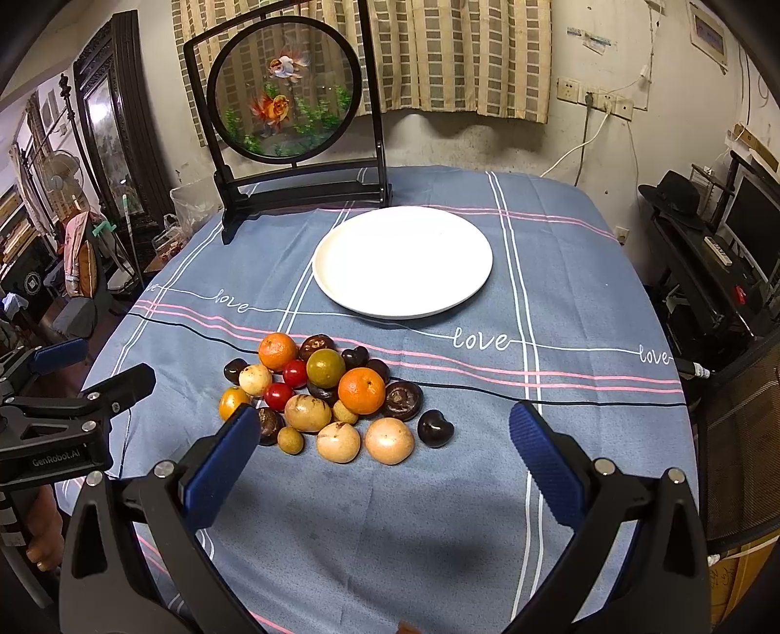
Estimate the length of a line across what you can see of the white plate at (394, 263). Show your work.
Actual span ~ 25.3 cm
Edges: (313, 270), (492, 255)
Span in the image = sqrt((492 - 313)**2 + (270 - 255)**2) = 180 px
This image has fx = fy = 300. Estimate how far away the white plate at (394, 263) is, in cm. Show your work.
Distance from the camera = focal length * actual span / span in the image = 300 * 25.3 / 180 = 42.2 cm
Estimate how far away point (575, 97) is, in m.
0.70
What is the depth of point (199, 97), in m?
0.37
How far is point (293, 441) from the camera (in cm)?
26.2
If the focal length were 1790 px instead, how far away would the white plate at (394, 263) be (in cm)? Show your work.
Distance from the camera = focal length * actual span / span in the image = 1790 * 25.3 / 180 = 251.6 cm
